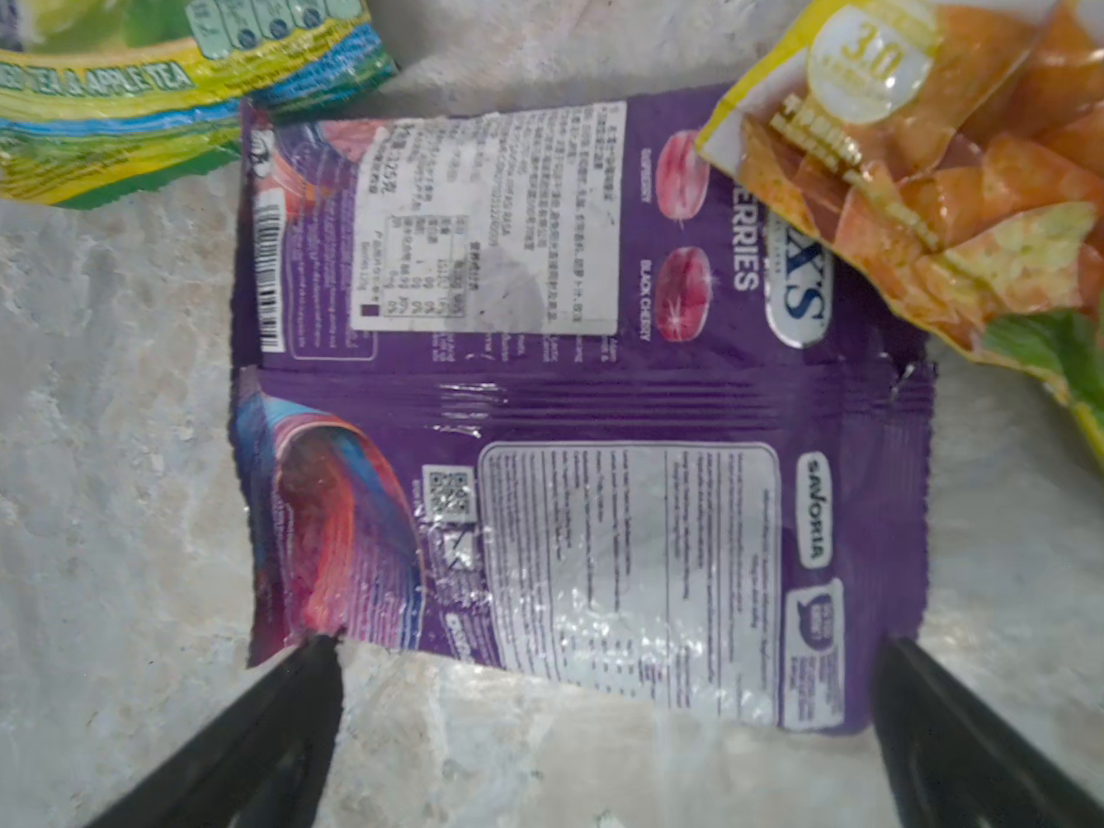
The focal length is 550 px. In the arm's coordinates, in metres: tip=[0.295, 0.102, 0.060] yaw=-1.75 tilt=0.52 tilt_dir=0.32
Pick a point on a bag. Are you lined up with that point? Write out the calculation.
Bag: pixel (1093, 105)
Spot straight below the gripper: (632, 605)
Gap right in the picture ≈ 0.079 m
Gap up in the picture ≈ 0.090 m
Picture right, in the arm's axes = (cos(yaw), sin(yaw)) = (cos(-1.75), sin(-1.75)) = (-0.178, -0.984)
Picture up, in the arm's axes = (-sin(yaw), cos(yaw)) = (0.984, -0.178)
Move = gap right × picture right + gap up × picture up = 0.079 × (-0.178, -0.984) + 0.090 × (0.984, -0.178) = (0.074, -0.094) m
New position = tip + move = (0.295, 0.102) + (0.074, -0.094) = (0.369, 0.008) m
Length of the move = √(0.074² + (-0.094)²) = 0.120 m
Lined up (within 0.02 m)? 0.120 ≥ 0.02, so no
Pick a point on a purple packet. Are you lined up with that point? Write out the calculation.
Purple packet: pixel (659, 538)
Spot straight below the gripper: (632, 605)
Gap right in the picture ≈ 0.006 m
Gap up in the picture ≈ 0.014 m
Picture right, in the arm's axes = (cos(yaw), sin(yaw)) = (cos(-1.75), sin(-1.75)) = (-0.178, -0.984)
Picture up, in the arm's axes = (-sin(yaw), cos(yaw)) = (0.984, -0.178)
Move = gap right × picture right + gap up × picture up = 0.006 × (-0.178, -0.984) + 0.014 × (0.984, -0.178) = (0.013, -0.008) m
New position = tip + move = (0.295, 0.102) + (0.013, -0.008) = (0.308, 0.094) m
Length of the move = √(0.013² + (-0.008)²) = 0.015 m
Lined up (within 0.02 m)? 0.015 < 0.02, so yes
